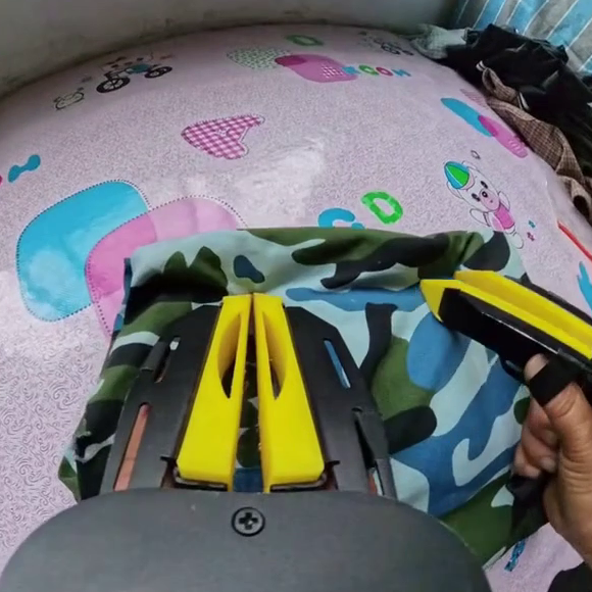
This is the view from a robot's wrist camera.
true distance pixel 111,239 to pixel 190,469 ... 8.9 inches
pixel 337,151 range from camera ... 12.6 inches
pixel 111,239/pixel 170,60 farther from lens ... Pixel 170,60
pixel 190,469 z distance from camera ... 2.2 inches
